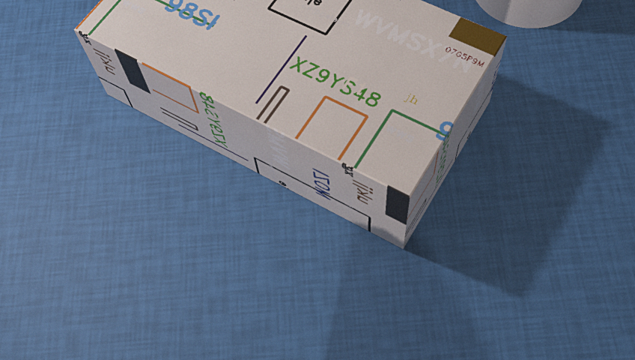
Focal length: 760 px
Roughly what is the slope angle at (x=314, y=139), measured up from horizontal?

around 0 deg

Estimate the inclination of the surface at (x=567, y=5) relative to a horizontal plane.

around 88 deg

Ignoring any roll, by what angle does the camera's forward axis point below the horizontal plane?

around 62 deg

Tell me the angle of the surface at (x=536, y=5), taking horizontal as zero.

around 88 deg

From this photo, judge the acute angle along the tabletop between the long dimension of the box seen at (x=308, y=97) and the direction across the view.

around 31 deg

